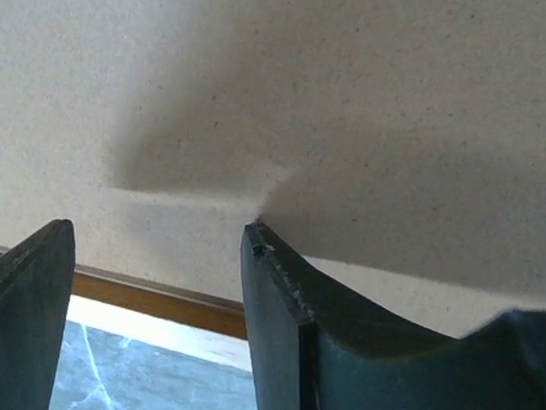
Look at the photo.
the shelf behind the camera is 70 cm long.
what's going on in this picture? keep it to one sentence two dark gripper fingers are in front of a speckled beige surface with shadows on it, with a brown strip, a white strip and a bluish marbled area at the lower left.
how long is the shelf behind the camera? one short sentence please it's 70 cm long.
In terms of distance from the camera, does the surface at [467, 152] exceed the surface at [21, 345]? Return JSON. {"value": true}
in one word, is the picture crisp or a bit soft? soft
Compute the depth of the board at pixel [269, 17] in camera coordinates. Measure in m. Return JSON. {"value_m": 0.113}
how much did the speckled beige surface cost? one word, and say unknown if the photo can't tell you unknown
